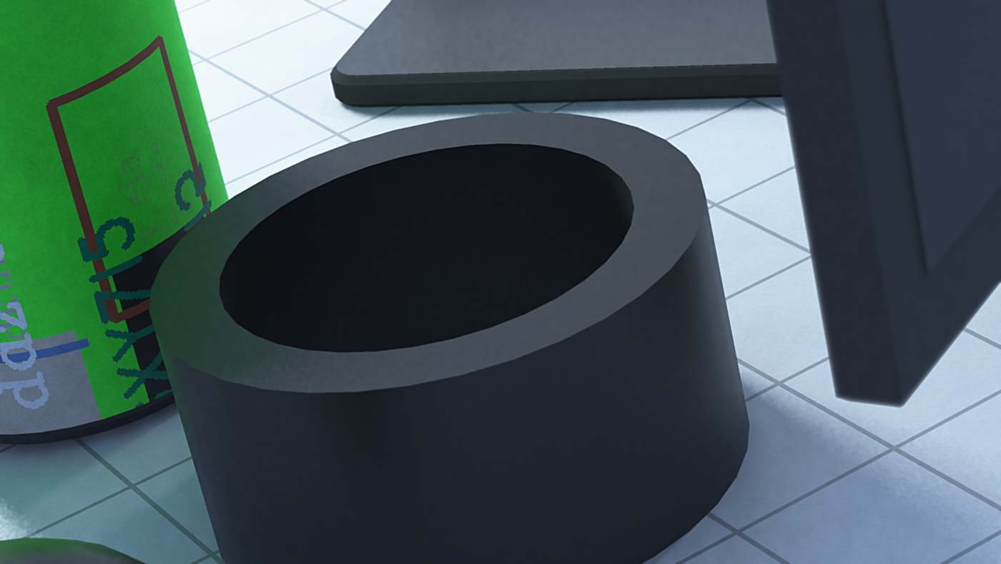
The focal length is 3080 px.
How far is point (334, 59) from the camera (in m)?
0.758
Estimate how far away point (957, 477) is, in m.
0.539
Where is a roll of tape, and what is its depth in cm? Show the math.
Pixel: (475, 417)
Endpoints: (179, 411), (727, 306)
Apparent size = sqrt((727 - 179)^2 + (411 - 306)^2) = 558 px
True size ≈ 9.9 cm
Depth = focal length * true size / apparent size = 3080 * 9.9 / 558 = 54.6 cm
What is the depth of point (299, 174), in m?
0.588
